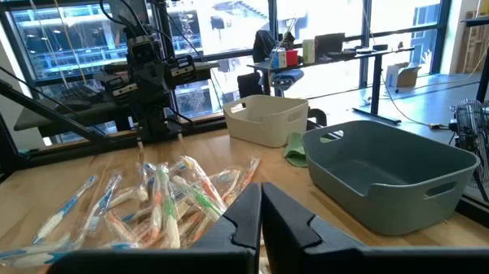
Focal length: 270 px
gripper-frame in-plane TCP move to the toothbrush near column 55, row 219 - 0.302 m to the left, 0.199 m down
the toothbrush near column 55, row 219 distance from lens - 0.416 m
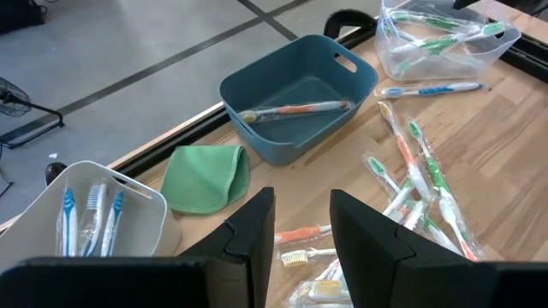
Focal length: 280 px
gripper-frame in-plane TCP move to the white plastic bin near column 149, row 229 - 0.167 m to the left, 0.146 m down
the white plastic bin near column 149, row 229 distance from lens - 0.341 m
